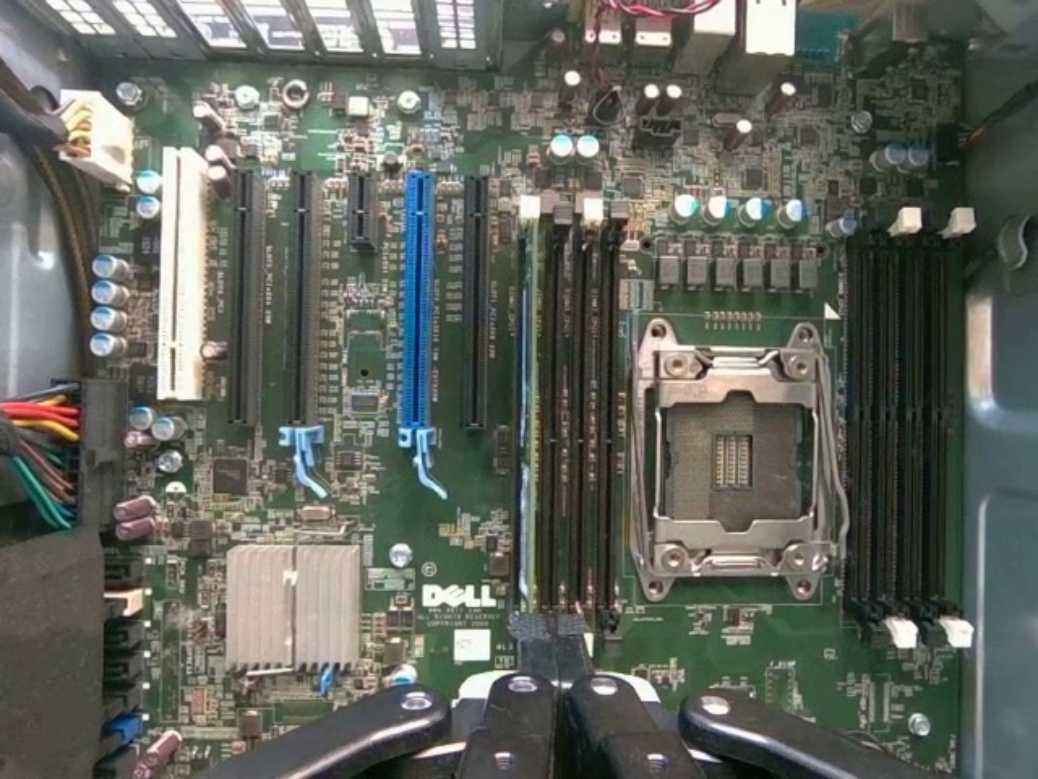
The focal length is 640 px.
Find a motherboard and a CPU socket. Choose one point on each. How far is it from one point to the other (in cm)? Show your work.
Motherboard: at (480, 349), depth ≈ 23.2 cm
CPU socket: at (733, 442), depth ≈ 23.8 cm
Offset in the image plane ≈ 10.0 cm
Depth offset = 23.8 - 23.2 = 0.6 cm
Total distance = √(offset in the image plane² + depth offset²) = √(10.0² + 0.6²) = 10.0 cm
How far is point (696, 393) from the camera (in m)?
0.231
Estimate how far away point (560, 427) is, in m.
0.234
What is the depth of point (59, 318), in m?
0.220
